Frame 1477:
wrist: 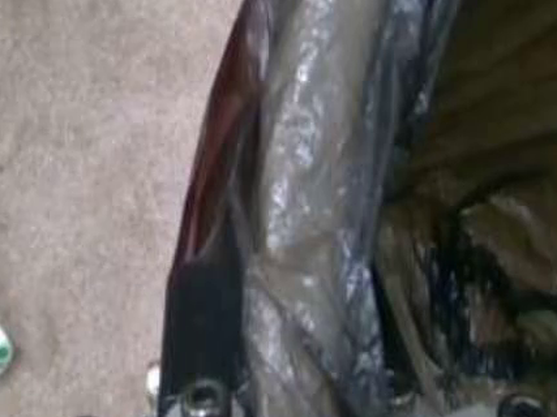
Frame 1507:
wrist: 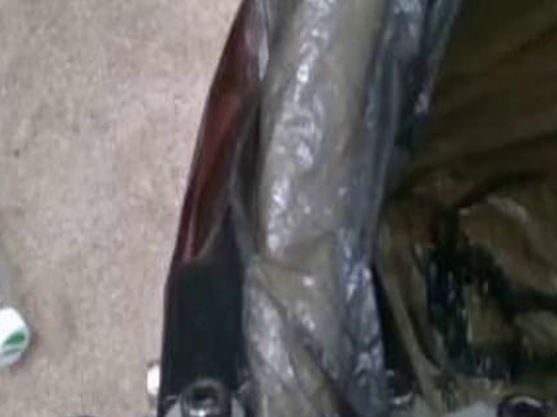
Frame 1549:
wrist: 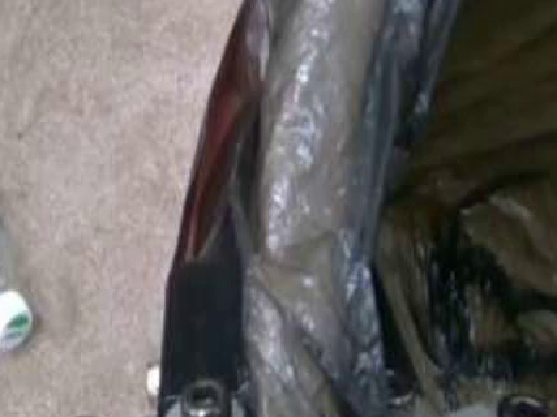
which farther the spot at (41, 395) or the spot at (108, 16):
The spot at (108, 16)
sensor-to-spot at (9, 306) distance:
49cm
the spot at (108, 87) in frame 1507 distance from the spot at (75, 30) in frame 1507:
9cm
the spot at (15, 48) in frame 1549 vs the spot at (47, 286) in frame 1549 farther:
The spot at (15, 48) in frame 1549
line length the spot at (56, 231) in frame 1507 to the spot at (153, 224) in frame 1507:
10cm
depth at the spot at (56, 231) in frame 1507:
58cm
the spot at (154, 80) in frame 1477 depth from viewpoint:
68cm
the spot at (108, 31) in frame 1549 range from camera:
68cm
